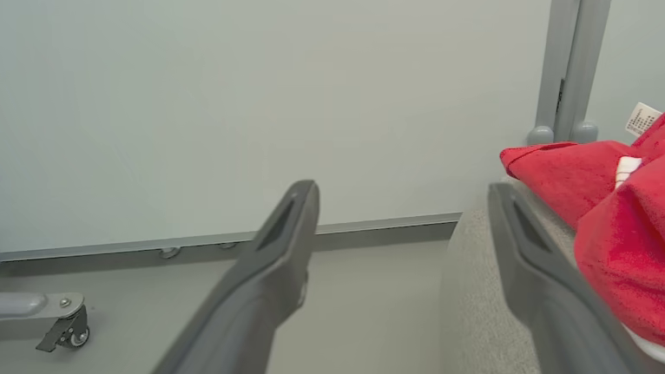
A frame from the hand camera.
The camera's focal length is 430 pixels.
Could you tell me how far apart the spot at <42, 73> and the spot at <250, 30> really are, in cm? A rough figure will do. Best guess: 29 centimeters.
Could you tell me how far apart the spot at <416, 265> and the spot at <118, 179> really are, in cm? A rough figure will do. Best guess: 50 centimeters.
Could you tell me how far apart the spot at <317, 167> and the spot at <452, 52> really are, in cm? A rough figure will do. Best guess: 27 centimeters.
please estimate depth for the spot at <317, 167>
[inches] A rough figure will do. Close to 27 inches.
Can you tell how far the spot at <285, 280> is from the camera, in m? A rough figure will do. 0.09 meters.
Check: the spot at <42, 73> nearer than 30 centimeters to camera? no
